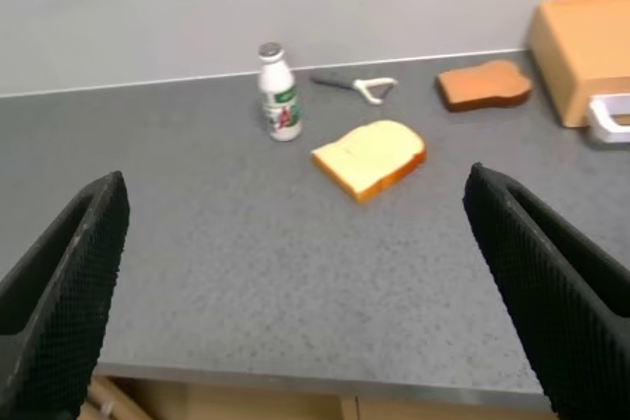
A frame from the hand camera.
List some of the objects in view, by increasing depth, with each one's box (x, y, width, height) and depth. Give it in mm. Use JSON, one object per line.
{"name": "white bread slice", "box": [313, 120, 113, 83], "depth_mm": 606}
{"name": "white bottle", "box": [258, 42, 44, 99], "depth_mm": 624}
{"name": "brown toast slice", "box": [436, 59, 95, 54], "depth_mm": 659}
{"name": "black and white peeler", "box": [310, 70, 87, 36], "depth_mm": 766}

